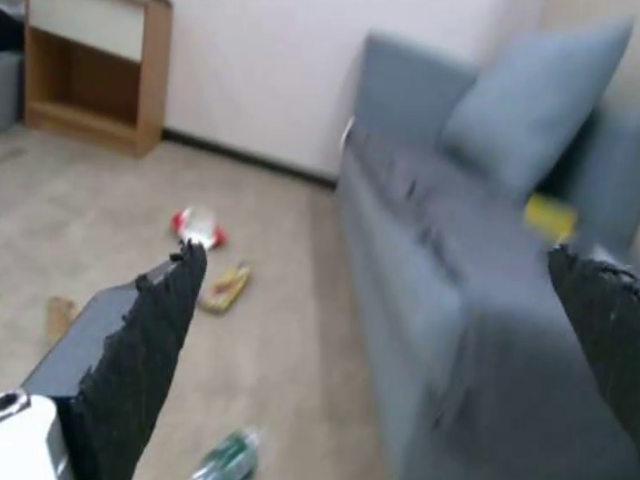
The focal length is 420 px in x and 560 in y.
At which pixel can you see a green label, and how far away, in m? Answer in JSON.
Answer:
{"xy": [234, 464], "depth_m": 0.590}

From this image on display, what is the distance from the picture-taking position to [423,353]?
0.609m

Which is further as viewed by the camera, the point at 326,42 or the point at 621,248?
the point at 326,42

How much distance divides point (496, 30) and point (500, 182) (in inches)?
35.62

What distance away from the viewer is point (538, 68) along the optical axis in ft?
4.353

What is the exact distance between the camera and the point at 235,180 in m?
1.780

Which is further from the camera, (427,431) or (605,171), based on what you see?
(605,171)

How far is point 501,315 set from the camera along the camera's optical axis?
552mm

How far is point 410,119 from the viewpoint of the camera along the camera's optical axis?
1831mm

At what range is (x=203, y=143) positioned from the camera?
1999mm

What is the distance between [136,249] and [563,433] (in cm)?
101.0

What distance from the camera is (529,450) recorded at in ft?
1.948

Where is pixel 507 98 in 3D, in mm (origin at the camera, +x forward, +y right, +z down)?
(1394, 635, -358)

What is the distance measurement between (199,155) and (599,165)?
5.069 feet

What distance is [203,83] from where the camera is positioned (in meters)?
1.937

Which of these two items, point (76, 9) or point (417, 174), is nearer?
point (417, 174)

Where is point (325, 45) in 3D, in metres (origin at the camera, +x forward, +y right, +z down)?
(1.918, 0.028, -0.654)

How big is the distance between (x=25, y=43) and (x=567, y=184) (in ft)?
6.124
